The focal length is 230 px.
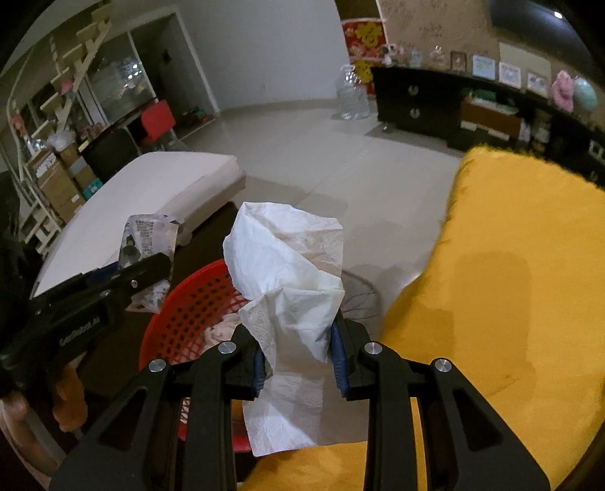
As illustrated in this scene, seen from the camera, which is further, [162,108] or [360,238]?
[162,108]

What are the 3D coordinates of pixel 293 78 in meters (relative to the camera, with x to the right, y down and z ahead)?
(-0.074, -1.680, 1.852)

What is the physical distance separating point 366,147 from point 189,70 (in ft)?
11.039

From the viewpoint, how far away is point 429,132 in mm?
1043

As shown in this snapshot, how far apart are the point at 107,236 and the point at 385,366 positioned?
1.731ft

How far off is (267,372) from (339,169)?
3.648ft

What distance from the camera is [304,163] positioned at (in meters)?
1.222

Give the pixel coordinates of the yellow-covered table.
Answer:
[511, 286]

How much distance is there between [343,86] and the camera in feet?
4.517

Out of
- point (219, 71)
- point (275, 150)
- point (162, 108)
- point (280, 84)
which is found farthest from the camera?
point (219, 71)

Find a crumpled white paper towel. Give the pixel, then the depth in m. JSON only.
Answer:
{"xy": [291, 270], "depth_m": 0.100}

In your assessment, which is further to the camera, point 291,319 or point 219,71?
point 219,71

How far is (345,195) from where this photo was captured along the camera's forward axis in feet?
3.073

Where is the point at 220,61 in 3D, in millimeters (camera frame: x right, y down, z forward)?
(-1050, -2438, 2163)

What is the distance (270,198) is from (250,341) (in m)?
1.027

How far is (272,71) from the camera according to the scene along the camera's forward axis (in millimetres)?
1912

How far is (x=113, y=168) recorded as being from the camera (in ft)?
5.052

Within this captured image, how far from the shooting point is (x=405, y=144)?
1.119 metres

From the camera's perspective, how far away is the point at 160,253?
0.470 feet
